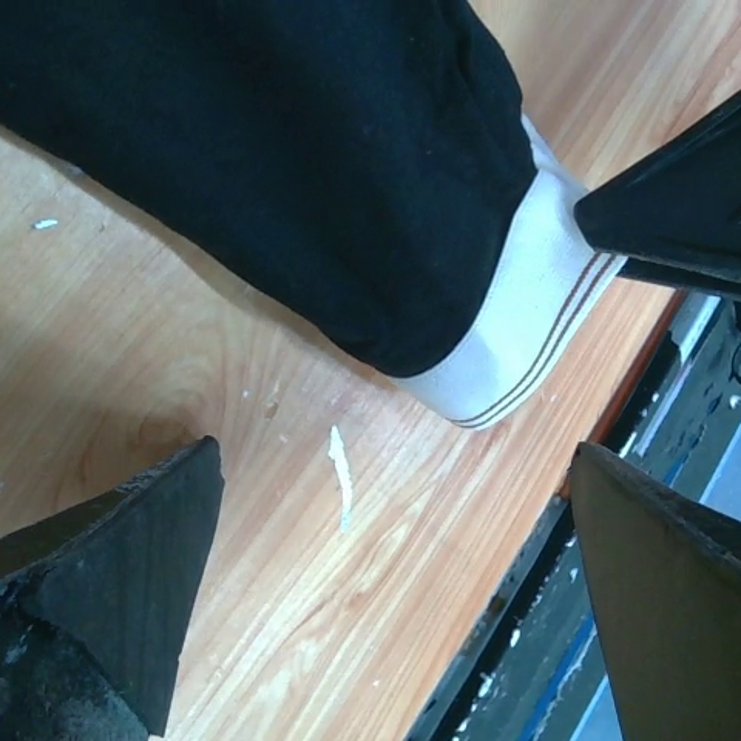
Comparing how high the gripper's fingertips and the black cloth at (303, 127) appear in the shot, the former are lower.
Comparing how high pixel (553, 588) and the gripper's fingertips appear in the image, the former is lower.
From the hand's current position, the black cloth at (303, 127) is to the left.
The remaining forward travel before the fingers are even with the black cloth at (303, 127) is 3 cm.
